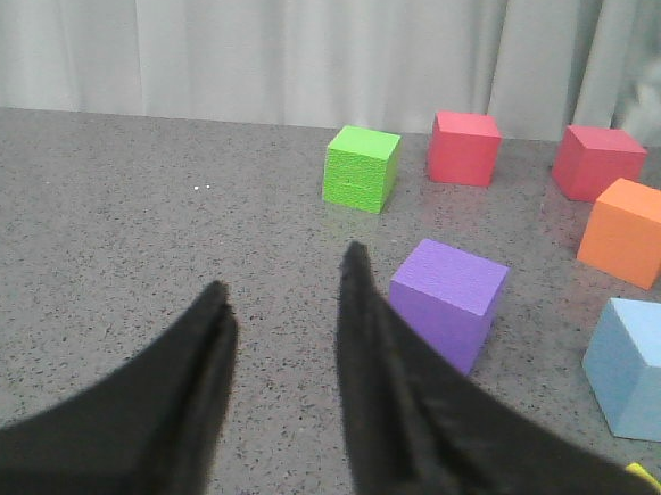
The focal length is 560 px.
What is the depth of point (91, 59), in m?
0.700
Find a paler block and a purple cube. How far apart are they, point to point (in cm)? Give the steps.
Paler block: pixel (621, 361), depth ≈ 33.4 cm
Purple cube: pixel (445, 293), depth ≈ 35.0 cm
Offset across the image ≈ 10.7 cm
Depth offset = 35.0 - 33.4 = 1.6 cm
Straight-line distance = √(offset across the image² + depth offset²) = √(10.7² + 1.6²) = 10.8 cm
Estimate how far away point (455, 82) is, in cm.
69.9
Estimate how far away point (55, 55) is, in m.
0.702
